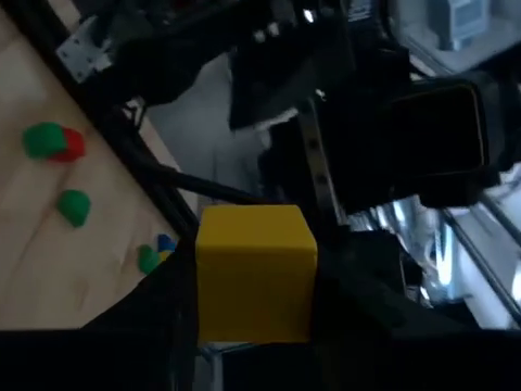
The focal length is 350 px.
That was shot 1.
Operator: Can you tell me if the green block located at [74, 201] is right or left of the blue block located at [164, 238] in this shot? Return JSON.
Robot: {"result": "left"}
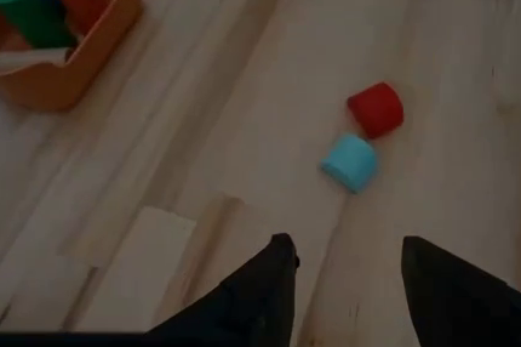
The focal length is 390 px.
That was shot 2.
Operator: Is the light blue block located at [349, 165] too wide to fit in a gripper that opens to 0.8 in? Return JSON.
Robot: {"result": true}
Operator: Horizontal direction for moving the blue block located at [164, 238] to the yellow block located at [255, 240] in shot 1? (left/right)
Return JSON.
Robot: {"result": "right"}
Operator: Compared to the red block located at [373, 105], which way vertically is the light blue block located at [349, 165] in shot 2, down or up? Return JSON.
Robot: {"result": "down"}
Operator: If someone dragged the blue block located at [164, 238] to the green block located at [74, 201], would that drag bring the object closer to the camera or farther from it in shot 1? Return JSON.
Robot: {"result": "closer"}
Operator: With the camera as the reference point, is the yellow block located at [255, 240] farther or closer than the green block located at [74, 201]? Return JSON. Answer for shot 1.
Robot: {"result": "closer"}
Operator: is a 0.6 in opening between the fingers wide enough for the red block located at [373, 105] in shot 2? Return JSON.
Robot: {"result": false}
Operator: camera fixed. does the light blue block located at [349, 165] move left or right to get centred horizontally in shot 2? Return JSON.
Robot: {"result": "left"}
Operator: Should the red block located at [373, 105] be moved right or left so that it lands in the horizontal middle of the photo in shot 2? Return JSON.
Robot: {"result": "left"}
